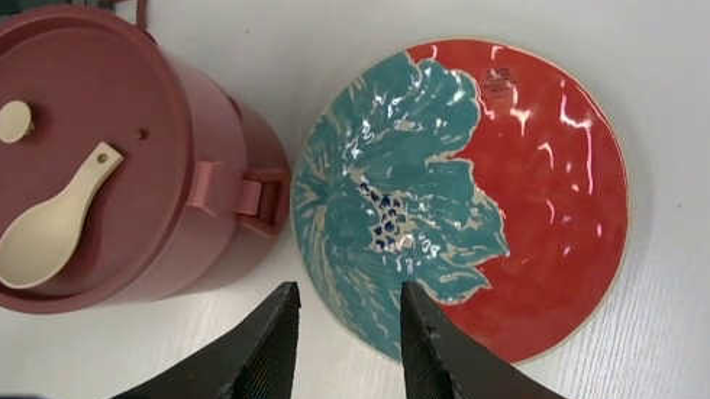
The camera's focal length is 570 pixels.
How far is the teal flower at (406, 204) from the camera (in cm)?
38.0
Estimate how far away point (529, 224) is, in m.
0.36
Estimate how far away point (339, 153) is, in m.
0.39
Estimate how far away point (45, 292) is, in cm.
26.2
